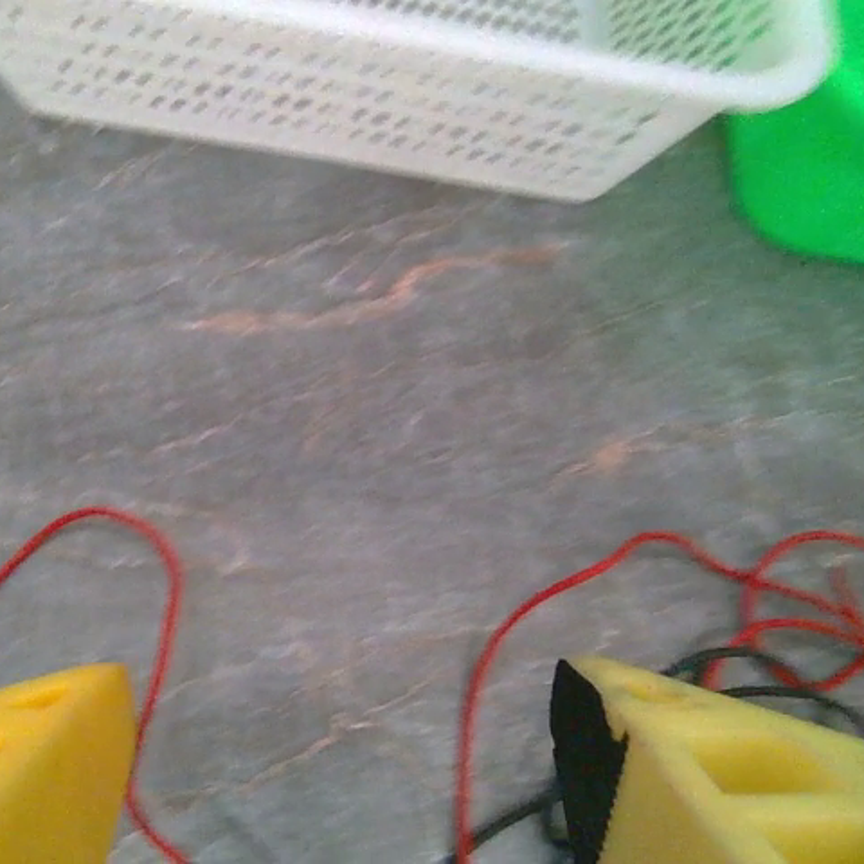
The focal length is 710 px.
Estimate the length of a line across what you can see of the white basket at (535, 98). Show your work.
Real size ≈ 29.9 cm
Edge pixels: (22, 99), (792, 99)
Size in pixels = 792 − 22 = 770 px
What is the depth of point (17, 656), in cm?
24.4
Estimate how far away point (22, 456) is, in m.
0.27
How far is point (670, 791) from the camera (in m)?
0.06
